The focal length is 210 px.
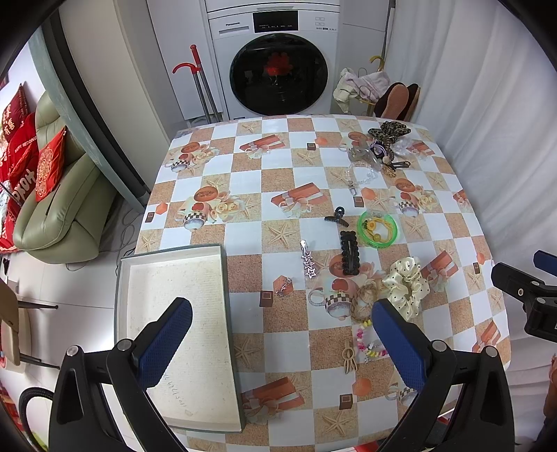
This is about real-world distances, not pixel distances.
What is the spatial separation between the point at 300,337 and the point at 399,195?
1.114 feet

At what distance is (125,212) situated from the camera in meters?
1.104

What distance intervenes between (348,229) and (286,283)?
0.146 metres

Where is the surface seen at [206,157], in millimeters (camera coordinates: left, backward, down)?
(179, -468, -192)

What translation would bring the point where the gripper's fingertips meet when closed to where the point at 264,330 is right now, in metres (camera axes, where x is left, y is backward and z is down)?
(0.024, -0.168, 0.103)

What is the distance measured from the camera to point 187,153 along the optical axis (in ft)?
1.575

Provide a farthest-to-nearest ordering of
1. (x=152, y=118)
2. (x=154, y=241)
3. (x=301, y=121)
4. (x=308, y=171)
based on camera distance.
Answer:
(x=152, y=118) > (x=301, y=121) > (x=308, y=171) > (x=154, y=241)

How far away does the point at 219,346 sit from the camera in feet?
0.930

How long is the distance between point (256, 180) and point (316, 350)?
13.11 inches

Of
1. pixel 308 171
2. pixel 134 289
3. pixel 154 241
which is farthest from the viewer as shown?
pixel 308 171

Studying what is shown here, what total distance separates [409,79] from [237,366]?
123.8 cm

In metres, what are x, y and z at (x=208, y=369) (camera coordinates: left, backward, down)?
(0.108, -0.266, 0.197)

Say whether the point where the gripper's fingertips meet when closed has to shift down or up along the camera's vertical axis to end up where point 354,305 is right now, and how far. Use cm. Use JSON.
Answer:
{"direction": "down", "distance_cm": 7.0}

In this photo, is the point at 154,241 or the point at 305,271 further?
the point at 154,241

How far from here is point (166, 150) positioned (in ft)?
2.872

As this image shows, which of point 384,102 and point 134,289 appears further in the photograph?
point 384,102

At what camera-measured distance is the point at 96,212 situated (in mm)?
792

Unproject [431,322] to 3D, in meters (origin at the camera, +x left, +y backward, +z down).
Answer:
(-0.258, -0.281, 0.146)

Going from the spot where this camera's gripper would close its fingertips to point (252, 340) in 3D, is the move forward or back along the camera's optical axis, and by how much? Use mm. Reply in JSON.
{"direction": "forward", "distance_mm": 161}

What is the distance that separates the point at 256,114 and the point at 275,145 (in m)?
0.758

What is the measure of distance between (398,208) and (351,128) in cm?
25.9

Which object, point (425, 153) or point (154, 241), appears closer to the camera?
point (154, 241)

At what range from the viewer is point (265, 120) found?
51.8cm

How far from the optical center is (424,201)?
392 millimetres

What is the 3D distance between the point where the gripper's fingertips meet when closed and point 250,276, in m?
0.215

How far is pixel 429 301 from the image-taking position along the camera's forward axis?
11.78 inches

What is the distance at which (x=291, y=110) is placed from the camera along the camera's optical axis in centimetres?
101.4
